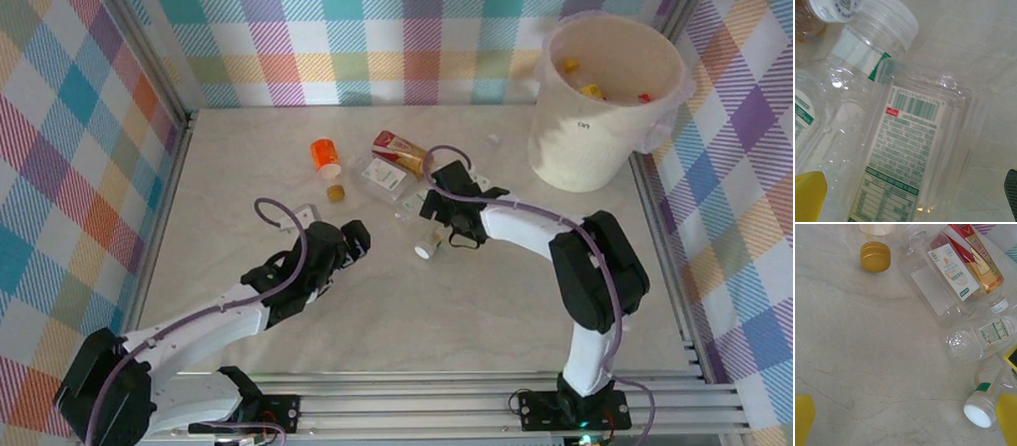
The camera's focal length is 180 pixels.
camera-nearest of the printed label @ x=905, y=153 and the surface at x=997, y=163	the printed label @ x=905, y=153
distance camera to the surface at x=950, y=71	5.2in
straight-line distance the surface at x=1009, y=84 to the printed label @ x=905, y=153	3.5in
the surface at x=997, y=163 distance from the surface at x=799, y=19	6.9in
